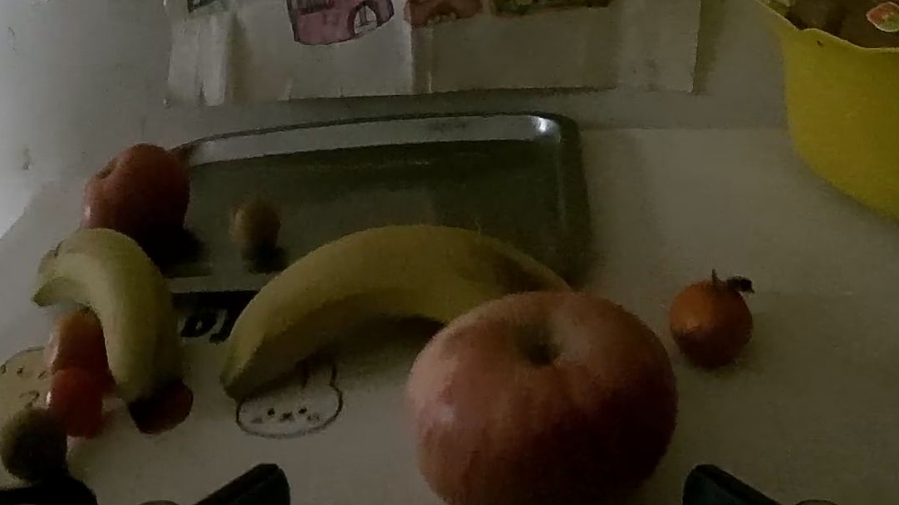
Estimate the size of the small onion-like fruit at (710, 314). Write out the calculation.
True size ≈ 3.4 cm
Opposite edges: (710, 273), (710, 370)
Size in pixels = 370 - 273 = 97 px
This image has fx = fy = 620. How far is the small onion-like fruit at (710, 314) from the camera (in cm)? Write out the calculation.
Distance = focal length × true size / size in pixels = 620 × 3.4 / 97 = 21.7 cm
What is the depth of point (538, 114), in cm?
39.1
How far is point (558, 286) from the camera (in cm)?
21.6
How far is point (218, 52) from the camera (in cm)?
38.1
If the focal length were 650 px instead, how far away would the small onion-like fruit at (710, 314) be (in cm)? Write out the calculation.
Distance = focal length × true size / size in pixels = 650 × 3.4 / 97 = 22.8 cm
